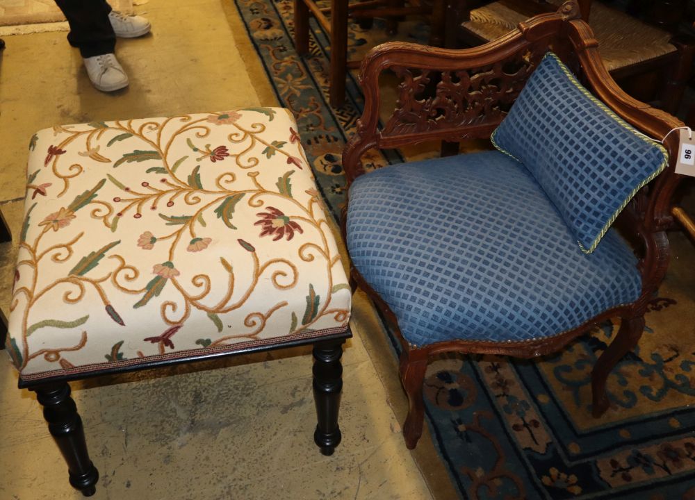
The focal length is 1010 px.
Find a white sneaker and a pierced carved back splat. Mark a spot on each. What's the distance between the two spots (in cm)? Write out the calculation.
White sneaker: at (105, 72), depth ≈ 286.7 cm
Pierced carved back splat: at (459, 94), depth ≈ 195.7 cm
Difference in the image plane ≈ 92.7 cm
Depth difference = 286.7 − 195.7 = 91.0 cm
Straight-line distance = √(difference in the image plane² + depth difference²) = √(92.7² + 91.0²) = 129.9 cm
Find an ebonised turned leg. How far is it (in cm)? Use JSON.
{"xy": [327, 393], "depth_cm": 182.7}
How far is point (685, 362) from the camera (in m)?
2.150
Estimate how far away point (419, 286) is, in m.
1.741
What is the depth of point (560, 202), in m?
1.803
